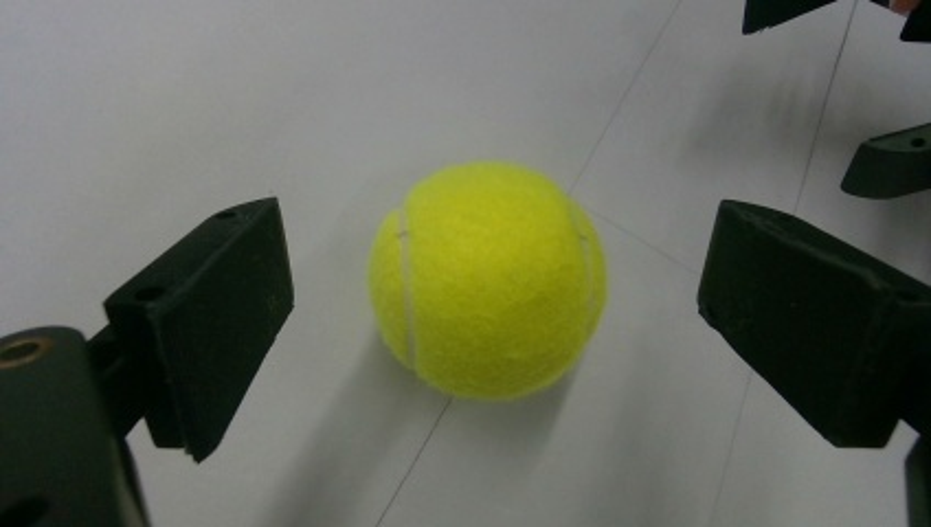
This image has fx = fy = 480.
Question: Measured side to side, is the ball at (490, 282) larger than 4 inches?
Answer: no

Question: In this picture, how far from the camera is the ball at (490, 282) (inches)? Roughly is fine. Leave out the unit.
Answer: 4

